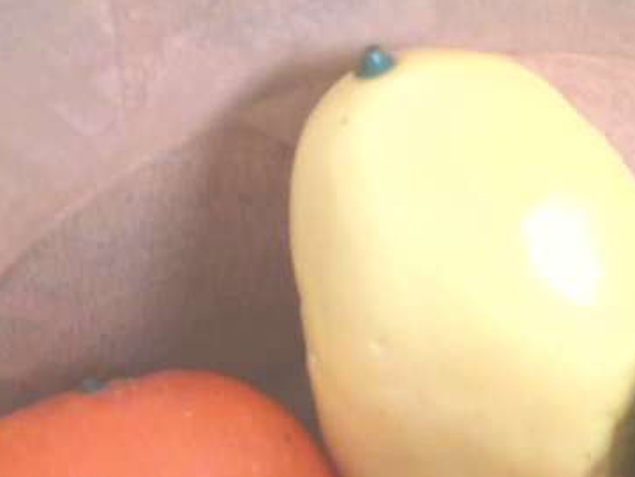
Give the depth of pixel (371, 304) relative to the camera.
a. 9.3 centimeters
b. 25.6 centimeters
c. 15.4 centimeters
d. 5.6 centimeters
c. 15.4 centimeters
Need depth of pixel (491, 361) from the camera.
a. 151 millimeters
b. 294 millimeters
a. 151 millimeters
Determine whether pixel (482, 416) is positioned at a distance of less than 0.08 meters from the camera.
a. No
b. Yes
a. No
